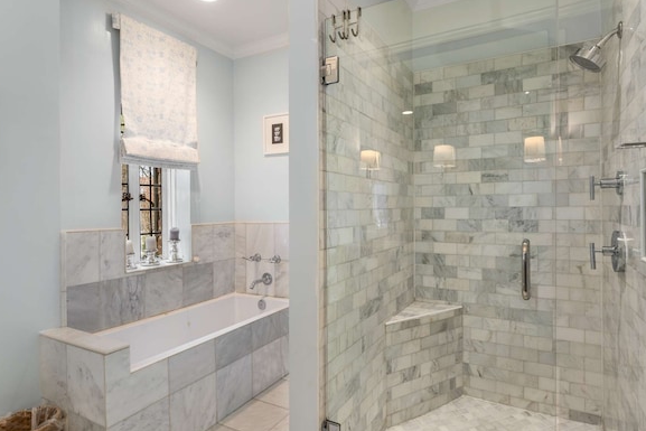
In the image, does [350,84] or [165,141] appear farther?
[165,141]

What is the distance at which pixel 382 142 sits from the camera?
7.17ft

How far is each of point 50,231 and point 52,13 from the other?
1.25 metres

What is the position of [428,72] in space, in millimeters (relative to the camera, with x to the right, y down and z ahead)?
(726, -987, 2437)

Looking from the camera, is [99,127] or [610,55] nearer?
[610,55]

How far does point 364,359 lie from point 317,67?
4.87ft

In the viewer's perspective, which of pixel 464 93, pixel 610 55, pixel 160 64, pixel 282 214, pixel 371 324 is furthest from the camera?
pixel 282 214

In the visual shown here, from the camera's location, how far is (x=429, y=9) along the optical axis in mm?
2288

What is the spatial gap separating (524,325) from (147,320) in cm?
266

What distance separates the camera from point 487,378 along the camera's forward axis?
2.27 m

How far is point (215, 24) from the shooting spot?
3135 millimetres

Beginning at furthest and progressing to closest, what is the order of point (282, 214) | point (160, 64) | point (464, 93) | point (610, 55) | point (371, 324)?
point (282, 214)
point (160, 64)
point (464, 93)
point (371, 324)
point (610, 55)

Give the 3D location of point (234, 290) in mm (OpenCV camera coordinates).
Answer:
(-896, 761, 3595)

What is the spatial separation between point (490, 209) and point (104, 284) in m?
2.69

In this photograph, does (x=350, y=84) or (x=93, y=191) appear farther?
(x=93, y=191)

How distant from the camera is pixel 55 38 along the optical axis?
206 cm

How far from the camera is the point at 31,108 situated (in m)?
1.96

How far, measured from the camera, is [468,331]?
2.35 metres

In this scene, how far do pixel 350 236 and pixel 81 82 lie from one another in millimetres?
2137

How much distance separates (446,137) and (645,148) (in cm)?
141

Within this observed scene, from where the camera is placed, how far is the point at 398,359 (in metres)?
2.10

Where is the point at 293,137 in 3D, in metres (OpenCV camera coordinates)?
(-0.14, -0.37, 1.65)

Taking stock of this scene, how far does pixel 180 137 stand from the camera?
3055 mm
